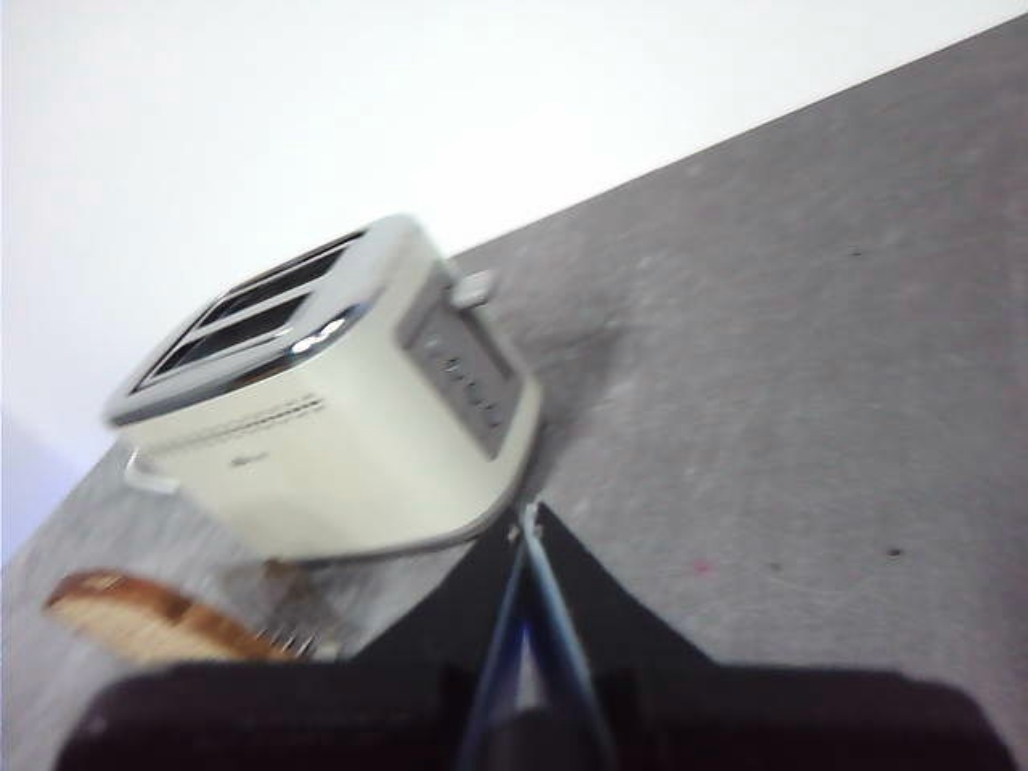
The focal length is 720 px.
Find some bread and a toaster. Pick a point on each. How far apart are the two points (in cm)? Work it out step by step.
Bread: pixel (151, 625), depth ~ 38.5 cm
Toaster: pixel (344, 408), depth ~ 39.8 cm
Difference across the image ~ 15.0 cm
Depth difference = 39.8 - 38.5 = 1.3 cm
Distance = sqrt(difference across the image**2 + depth difference**2) = sqrt(15.0**2 + 1.3**2) = 15.1 cm
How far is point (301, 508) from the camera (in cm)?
47.2
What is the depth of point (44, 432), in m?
1.425
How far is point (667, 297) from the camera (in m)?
0.574
